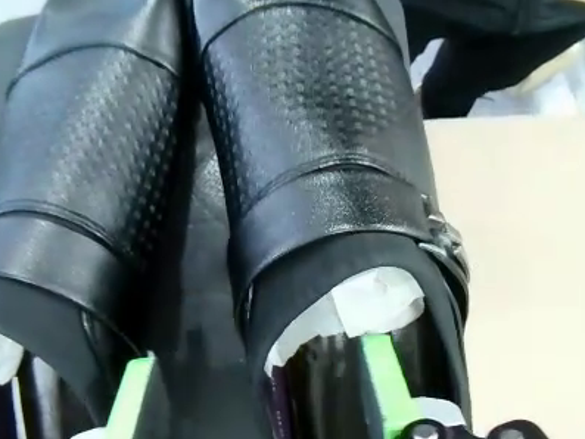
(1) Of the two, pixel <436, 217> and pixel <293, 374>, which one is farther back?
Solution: Pixel <293, 374>.
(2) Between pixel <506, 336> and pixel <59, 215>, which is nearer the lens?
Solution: Pixel <59, 215>.
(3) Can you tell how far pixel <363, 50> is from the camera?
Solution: 18.4 centimetres.
